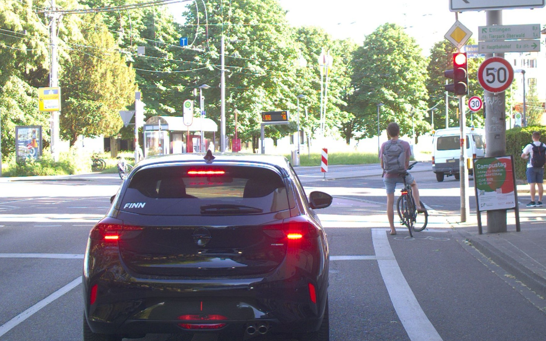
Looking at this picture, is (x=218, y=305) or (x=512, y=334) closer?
(x=218, y=305)

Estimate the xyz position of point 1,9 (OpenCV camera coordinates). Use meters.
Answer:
(-14.58, -8.61, 57.59)

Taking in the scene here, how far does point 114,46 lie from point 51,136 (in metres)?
9.01

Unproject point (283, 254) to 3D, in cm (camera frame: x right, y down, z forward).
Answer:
(7, 54, 691)

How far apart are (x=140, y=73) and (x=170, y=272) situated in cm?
5840

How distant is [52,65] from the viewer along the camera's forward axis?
6013cm

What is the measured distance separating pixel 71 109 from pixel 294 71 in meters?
26.5

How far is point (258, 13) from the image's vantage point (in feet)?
244

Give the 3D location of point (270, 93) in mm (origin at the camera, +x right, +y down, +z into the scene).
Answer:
(-147, -5407, 75476)

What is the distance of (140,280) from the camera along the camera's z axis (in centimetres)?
694

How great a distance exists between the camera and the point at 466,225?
20285 mm

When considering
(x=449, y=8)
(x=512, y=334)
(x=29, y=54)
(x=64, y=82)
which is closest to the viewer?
(x=512, y=334)

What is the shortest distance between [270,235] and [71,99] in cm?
4904

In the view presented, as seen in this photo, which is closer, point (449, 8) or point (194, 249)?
point (194, 249)

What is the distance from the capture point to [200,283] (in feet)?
22.7

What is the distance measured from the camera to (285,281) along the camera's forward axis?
22.9 feet

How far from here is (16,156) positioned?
198ft

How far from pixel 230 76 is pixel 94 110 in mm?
13487

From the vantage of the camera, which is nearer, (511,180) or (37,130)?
(511,180)

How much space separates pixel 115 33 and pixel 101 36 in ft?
7.13

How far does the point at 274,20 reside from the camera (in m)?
75.7

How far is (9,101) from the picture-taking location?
59.7 meters

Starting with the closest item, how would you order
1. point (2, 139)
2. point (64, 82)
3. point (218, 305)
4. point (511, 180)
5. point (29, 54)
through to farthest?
point (218, 305) < point (511, 180) < point (64, 82) < point (2, 139) < point (29, 54)
